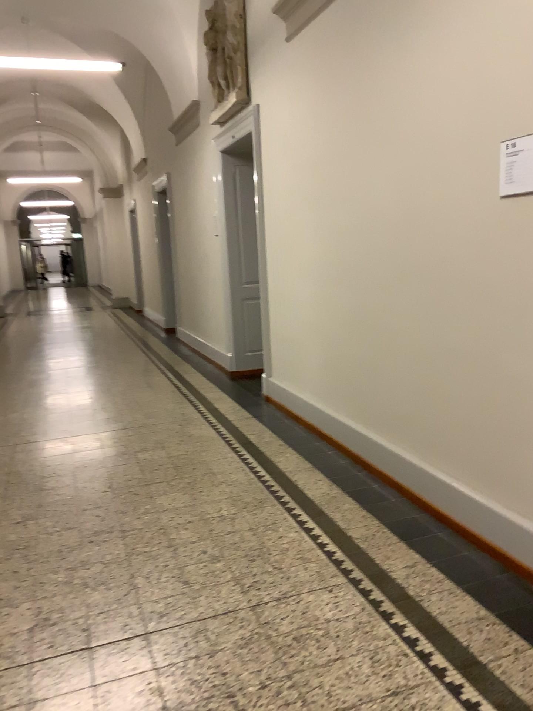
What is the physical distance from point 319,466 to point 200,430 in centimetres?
120

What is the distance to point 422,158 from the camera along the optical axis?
9.22 ft

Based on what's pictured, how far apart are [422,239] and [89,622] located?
223 centimetres

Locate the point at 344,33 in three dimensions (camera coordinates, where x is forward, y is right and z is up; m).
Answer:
(3.38, 0.45, 1.81)

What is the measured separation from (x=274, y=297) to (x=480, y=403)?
99.9 inches

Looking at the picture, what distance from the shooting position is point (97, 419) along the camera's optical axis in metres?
4.88

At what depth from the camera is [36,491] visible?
3.48 m

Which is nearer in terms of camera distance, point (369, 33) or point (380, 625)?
point (380, 625)

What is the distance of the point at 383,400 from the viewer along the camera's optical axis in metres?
3.40

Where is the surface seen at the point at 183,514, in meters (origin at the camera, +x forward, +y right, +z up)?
(3.09, -0.43, -0.87)

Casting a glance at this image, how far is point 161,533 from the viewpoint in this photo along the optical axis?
2.88m

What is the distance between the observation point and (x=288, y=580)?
2.43m

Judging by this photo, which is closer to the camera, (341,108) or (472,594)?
(472,594)

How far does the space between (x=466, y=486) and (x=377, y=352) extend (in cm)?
95

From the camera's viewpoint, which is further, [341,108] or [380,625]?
[341,108]

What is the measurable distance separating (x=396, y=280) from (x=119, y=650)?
215 centimetres

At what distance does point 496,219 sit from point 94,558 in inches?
89.7

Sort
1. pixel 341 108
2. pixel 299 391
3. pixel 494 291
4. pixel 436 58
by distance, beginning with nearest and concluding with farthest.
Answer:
pixel 494 291
pixel 436 58
pixel 341 108
pixel 299 391

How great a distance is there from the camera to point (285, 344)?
15.6ft

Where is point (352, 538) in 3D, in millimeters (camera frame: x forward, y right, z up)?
(2750, 407, -892)

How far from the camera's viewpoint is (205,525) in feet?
9.70

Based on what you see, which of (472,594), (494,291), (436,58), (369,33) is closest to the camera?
(472,594)

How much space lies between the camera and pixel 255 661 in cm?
197
